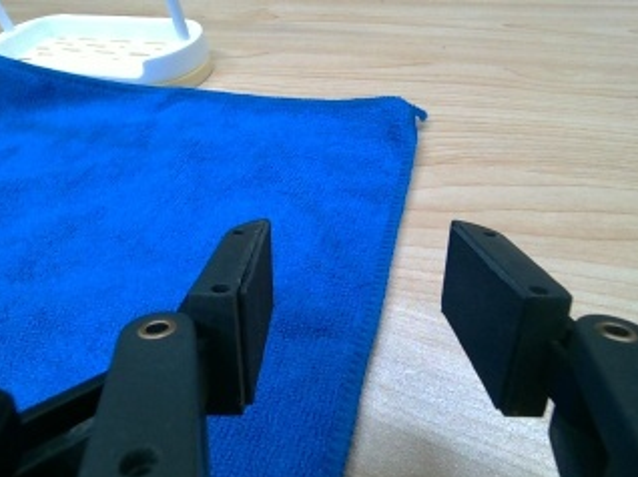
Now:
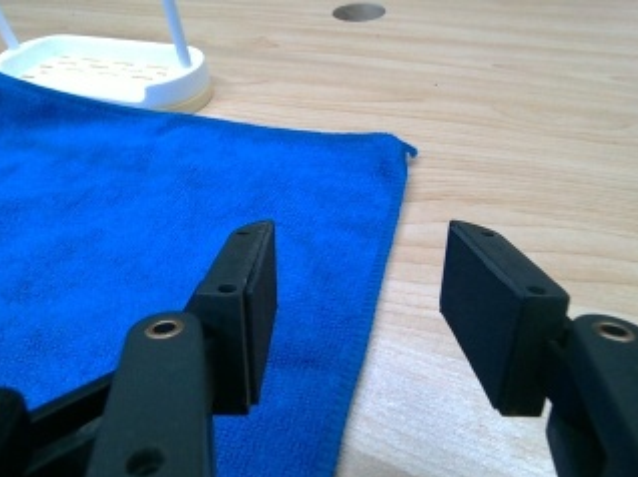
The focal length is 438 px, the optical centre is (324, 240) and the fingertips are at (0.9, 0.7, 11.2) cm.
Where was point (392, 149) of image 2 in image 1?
[401, 113]
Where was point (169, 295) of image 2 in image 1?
[174, 269]
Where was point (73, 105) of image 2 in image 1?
[70, 84]
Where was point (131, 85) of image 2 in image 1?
[129, 62]
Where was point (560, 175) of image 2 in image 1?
[579, 133]
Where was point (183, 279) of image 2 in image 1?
[188, 253]
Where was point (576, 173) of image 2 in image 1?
[596, 130]
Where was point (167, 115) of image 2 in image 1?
[167, 90]
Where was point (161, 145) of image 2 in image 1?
[161, 120]
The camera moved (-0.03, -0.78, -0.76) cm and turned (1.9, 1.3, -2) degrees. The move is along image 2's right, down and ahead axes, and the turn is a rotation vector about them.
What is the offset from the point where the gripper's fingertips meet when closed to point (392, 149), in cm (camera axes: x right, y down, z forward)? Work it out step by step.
Match in image 1: (401, 113)
Lens distortion: small, but the point shifts too little to triangulate reliably
Depth by eye ≈ 22.7 cm
Right of the camera = (x - centre x) * depth / focal length = (392 - 324) * 22.7 / 438 = 3.5 cm
Down from the camera = (y - centre y) * depth / focal length = (149 - 240) * 22.7 / 438 = -4.7 cm
From the fingertips = (right, down, depth) - fingertips = (3.5, -4.7, 22.7) - (0.9, 0.7, 11.2) = (2.6, -5.4, 11.5) cm
Between the fingers? no
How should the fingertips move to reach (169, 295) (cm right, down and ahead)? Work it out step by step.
Match in image 1: (174, 269)
Lens distortion: small
Corrected for the turn = (174, 269) rotated by (-1.9, -1.3, 2) degrees = (161, 278)
Parallax in y = 278 - 295 = -17 px
Pixels from centre = 278 - 240 = 38 px
Depth = (focal length * move down - pixels from centre * move ahead) / parallax = (438 * (-0.78) - 38 * (-0.76)) / (-17) = (-341.64 - (-28.88)) / (-17) = -312.76 / (-17) = 18.4 cm
Right of the camera = (x - centre x) * depth / focal length = (169 - 324) * 18.4 / 438 = -6.5 cm
Down from the camera = (y - centre y) * depth / focal length = (295 - 240) * 18.4 / 438 = 2.3 cm
From the fingertips = (right, down, depth) - fingertips = (-6.5, 2.3, 18.4) - (0.9, 0.7, 11.2) = (-7.4, 1.6, 7.2) cm
Between the fingers? no
